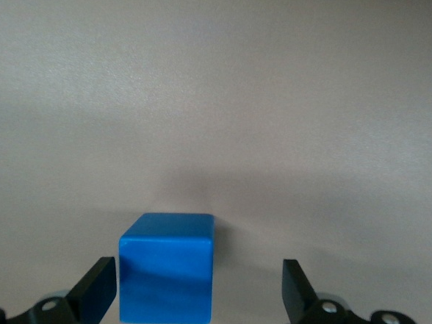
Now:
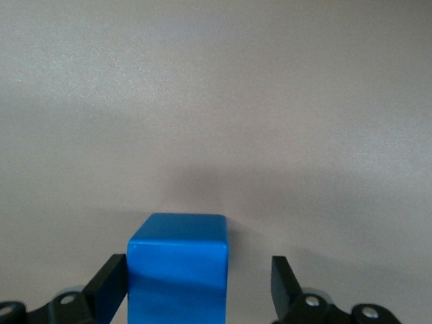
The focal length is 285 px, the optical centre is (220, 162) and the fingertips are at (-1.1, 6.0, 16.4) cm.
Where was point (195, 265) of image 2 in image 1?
[183, 259]
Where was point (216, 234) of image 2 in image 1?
[203, 231]
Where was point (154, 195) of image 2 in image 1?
[146, 195]
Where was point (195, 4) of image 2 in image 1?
[182, 16]
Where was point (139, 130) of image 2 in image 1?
[131, 134]
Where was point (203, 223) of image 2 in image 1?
[191, 222]
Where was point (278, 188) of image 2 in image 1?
[263, 188]
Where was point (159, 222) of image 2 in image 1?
[149, 221]
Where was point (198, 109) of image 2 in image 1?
[186, 114]
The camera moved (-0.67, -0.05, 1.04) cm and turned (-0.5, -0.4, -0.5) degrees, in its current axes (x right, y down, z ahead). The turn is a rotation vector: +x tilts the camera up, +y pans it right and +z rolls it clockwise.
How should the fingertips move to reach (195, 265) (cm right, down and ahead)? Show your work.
Same point in image 1: (183, 259)
Lens distortion: small
Corrected for the turn = (183, 259) rotated by (0.5, 0.4, 0.5) degrees = (184, 256)
Parallax in x = 184 - 195 = -11 px
Pixels from centre = 184 - 220 = -36 px
Depth = (focal length * move right - pixels from centre * move ahead) / parallax = (285 * (-0.67) - (-36) * 1.04) / (-11) = (-190.95 - (-37.44)) / (-11) = -153.51 / (-11) = 14.0 cm
Right of the camera = (x - centre x) * depth / focal length = (195 - 220) * 14.0 / 285 = -1.2 cm
Down from the camera = (y - centre y) * depth / focal length = (265 - 162) * 14.0 / 285 = 5.1 cm
Offset = (right, down, depth) - fingertips = (-1.2, 5.1, 14.0) - (-1.1, 6.0, 16.4) = (-0.1, -0.9, -2.4) cm
Would closing now pinch that exact spot? maybe
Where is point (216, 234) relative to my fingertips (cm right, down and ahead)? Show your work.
Same point in image 1: (203, 231)
Lens distortion: small
Corrected for the turn = (203, 231) rotated by (0.5, 0.4, 0.5) degrees = (204, 228)
Parallax in x = 204 - 216 = -12 px
Pixels from centre = 204 - 220 = -16 px
Depth = (focal length * move right - pixels from centre * move ahead) / parallax = (285 * (-0.67) - (-16) * 1.04) / (-12) = (-190.95 - (-16.64)) / (-12) = -174.31 / (-12) = 14.5 cm
Right of the camera = (x - centre x) * depth / focal length = (216 - 220) * 14.5 / 285 = -0.2 cm
Down from the camera = (y - centre y) * depth / focal length = (234 - 162) * 14.5 / 285 = 3.7 cm
Offset = (right, down, depth) - fingertips = (-0.2, 3.7, 14.5) - (-1.1, 6.0, 16.4) = (0.9, -2.3, -1.9) cm
Would closing now pinch that exact spot? no
